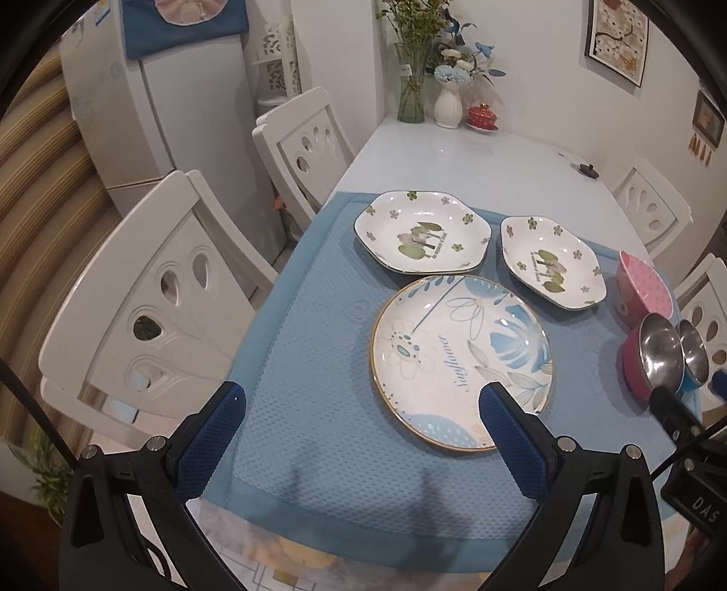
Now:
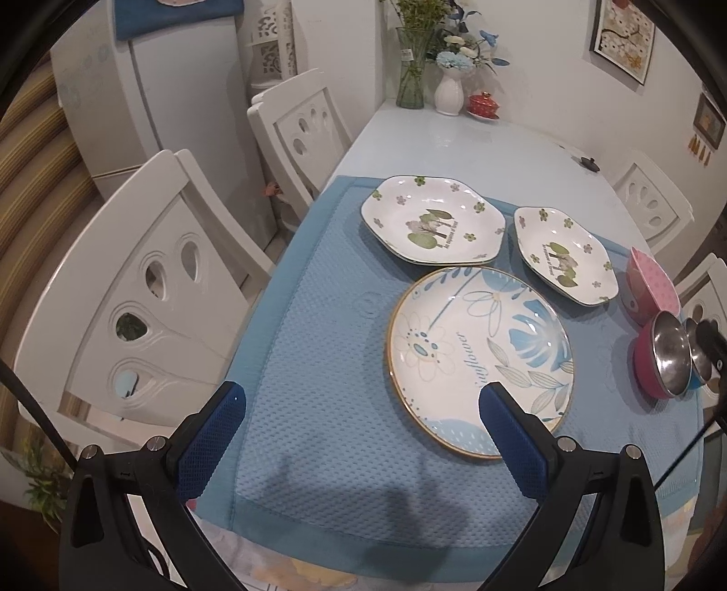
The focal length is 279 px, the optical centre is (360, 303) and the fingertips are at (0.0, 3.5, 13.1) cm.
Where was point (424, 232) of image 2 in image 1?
[413, 244]
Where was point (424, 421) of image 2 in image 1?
[401, 414]
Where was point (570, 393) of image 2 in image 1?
[548, 393]
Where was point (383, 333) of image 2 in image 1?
[369, 335]
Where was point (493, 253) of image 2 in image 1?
[476, 262]
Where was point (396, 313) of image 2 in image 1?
[380, 318]
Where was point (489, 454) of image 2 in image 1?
[462, 447]
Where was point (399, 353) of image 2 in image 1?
[381, 353]
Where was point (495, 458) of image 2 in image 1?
[469, 452]
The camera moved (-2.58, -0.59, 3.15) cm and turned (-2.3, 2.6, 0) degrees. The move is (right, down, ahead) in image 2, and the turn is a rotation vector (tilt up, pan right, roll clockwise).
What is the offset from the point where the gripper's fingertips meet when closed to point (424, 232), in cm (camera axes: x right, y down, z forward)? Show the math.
Same point in image 1: (413, 244)
Lens distortion: small
Without the rotation = (413, 244) rotated by (2.3, -2.6, 0) degrees = (400, 233)
Shift in x = 400 - 424 = -24 px
Pixels from centre = 400 - 360 = 40 px
Depth = (focal length * move right - pixels from centre * move ahead) / shift = (279 * (-2.58) - 40 * 3.15) / (-24) = (-719.82 - 126) / (-24) = -845.82 / (-24) = 35.2 cm
Right of the camera: about 8.3 cm
Down from the camera: about -9.3 cm
Offset = (right, down, depth) - fingertips = (8.3, -9.3, 35.2) - (0.0, 3.5, 13.1) = (8.3, -12.8, 22.1) cm
Would closing now pinch that exact spot? no
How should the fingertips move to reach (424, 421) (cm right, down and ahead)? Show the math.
Same point in image 1: (401, 414)
Lens distortion: too large to triangulate
Depth: about 20.4 cm
Right of the camera: about 5.0 cm
Down from the camera: about 9.4 cm
Offset = (right, down, depth) - fingertips = (5.0, 9.4, 20.4) - (0.0, 3.5, 13.1) = (5.0, 5.9, 7.3) cm
Would closing now pinch that exact spot? no
